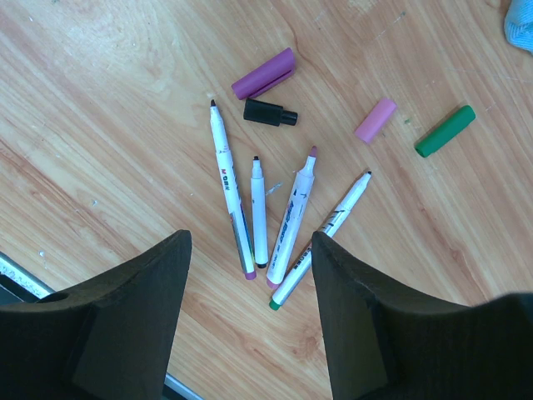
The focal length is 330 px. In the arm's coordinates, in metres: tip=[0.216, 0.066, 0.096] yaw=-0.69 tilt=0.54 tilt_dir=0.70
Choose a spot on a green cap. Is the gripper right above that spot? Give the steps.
Green cap: pixel (461, 118)
Spot straight below the gripper: (242, 185)
Error right in the picture ≈ 0.147 m
Error up in the picture ≈ 0.046 m
Picture right, in the arm's axes = (cos(yaw), sin(yaw)) = (cos(-0.69), sin(-0.69)) = (0.771, -0.637)
Picture up, in the arm's axes = (-sin(yaw), cos(yaw)) = (0.637, 0.771)
Move = error right × picture right + error up × picture up = 0.147 × (0.771, -0.637) + 0.046 × (0.637, 0.771) = (0.143, -0.058) m
Target = tip + move = (0.216, 0.066) + (0.143, -0.058) = (0.359, 0.008) m
Length of the move = √(0.143² + (-0.058)²) = 0.154 m
Lined up (within 0.02 m)? 0.154 ≥ 0.02, so no
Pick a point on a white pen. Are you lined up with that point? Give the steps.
White pen: pixel (225, 158)
Spot straight below the gripper: (242, 185)
Error right in the picture ≈ -0.011 m
Error up in the picture ≈ 0.022 m
Picture right, in the arm's axes = (cos(yaw), sin(yaw)) = (cos(-0.69), sin(-0.69)) = (0.771, -0.637)
Picture up, in the arm's axes = (-sin(yaw), cos(yaw)) = (0.637, 0.771)
Move = error right × picture right + error up × picture up = -0.011 × (0.771, -0.637) + 0.022 × (0.637, 0.771) = (0.006, 0.024) m
Target = tip + move = (0.216, 0.066) + (0.006, 0.024) = (0.222, 0.090) m
Length of the move = √(0.006² + 0.024²) = 0.025 m
Lined up (within 0.02 m)? 0.025 ≥ 0.02, so no
